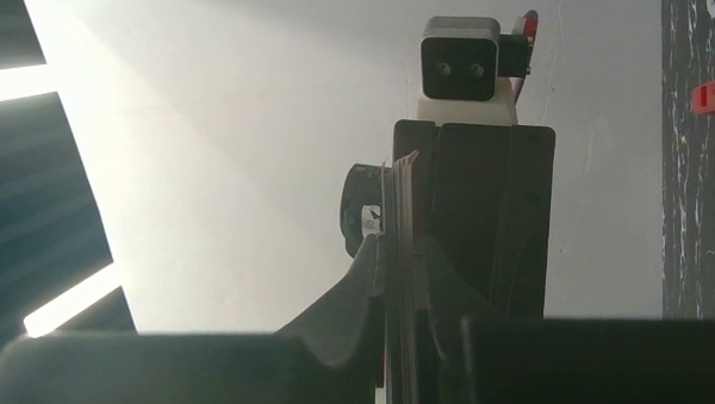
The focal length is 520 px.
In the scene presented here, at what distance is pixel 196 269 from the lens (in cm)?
97.2

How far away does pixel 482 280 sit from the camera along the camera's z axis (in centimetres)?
26.5

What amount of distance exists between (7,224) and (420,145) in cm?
240.9

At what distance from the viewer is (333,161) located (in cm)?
79.6

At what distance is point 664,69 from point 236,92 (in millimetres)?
592

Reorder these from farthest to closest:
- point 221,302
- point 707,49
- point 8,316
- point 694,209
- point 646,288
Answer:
point 8,316 → point 221,302 → point 646,288 → point 694,209 → point 707,49

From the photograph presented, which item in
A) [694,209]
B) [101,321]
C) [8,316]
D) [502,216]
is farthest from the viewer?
[101,321]

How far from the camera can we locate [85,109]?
0.912 m

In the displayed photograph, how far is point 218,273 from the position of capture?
95.7 centimetres

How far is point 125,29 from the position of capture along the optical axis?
2.722ft

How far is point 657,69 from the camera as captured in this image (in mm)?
594

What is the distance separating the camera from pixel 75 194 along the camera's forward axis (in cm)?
248.9

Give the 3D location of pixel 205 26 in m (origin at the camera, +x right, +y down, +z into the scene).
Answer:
(-0.224, -0.262, 0.784)

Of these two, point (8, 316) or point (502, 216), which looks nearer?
point (502, 216)

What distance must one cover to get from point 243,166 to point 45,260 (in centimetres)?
186.5

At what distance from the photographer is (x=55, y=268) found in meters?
2.353

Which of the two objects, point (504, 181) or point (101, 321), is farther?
point (101, 321)

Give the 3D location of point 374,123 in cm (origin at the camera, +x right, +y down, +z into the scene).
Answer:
(2.7, -11.5, 75.0)

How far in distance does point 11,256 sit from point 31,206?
0.732 feet

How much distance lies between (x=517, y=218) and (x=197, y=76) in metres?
0.681

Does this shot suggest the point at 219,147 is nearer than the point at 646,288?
No

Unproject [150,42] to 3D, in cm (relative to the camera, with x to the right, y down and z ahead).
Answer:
(-31.8, -24.9, 82.4)

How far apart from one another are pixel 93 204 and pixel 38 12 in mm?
1858
